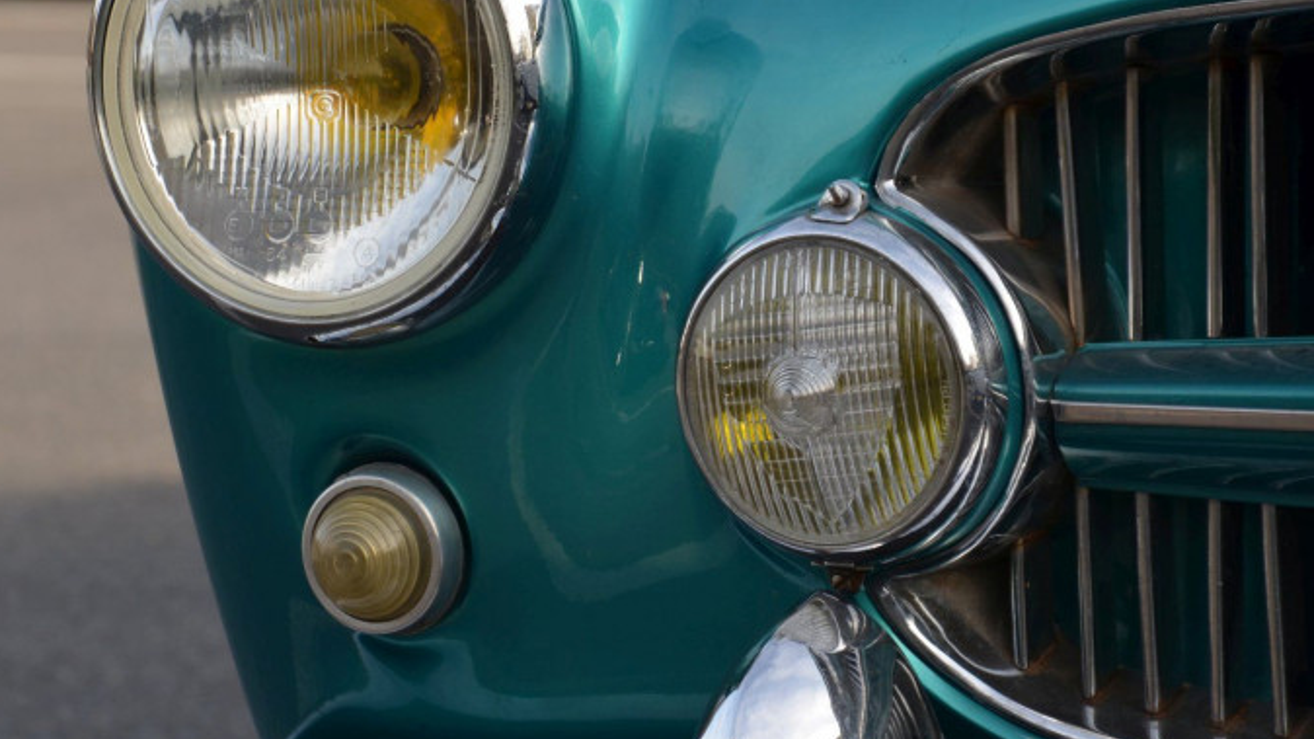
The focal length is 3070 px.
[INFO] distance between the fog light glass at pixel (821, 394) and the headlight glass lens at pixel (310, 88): 24.5 cm.
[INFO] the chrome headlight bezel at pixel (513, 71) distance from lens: 118.6 cm.
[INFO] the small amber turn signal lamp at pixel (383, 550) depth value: 122.6 cm.
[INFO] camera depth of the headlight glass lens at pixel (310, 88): 123.9 cm.
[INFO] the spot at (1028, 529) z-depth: 115.6 cm.
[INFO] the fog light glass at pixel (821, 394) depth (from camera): 115.4 cm.
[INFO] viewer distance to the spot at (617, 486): 120.2 cm.
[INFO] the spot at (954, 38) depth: 114.8 cm.
